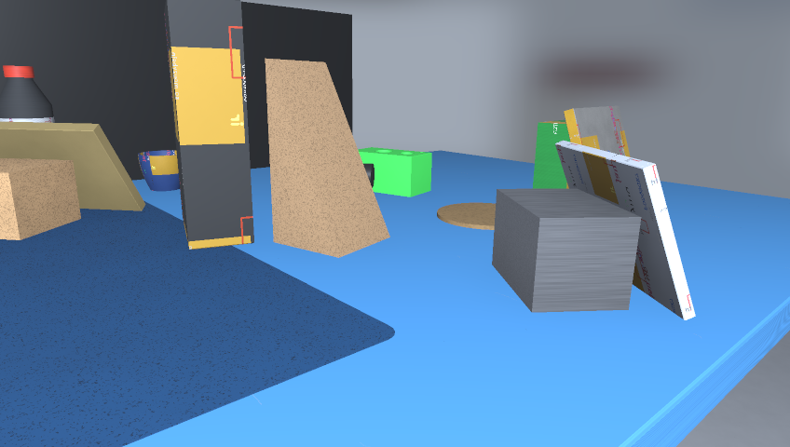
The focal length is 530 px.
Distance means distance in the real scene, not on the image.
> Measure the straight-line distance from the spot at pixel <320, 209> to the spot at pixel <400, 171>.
24.6 centimetres
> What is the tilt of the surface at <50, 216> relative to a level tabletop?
90°
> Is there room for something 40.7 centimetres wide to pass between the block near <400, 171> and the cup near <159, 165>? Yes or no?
no
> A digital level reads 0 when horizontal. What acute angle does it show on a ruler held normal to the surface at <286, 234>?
0°
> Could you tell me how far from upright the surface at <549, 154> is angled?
0°
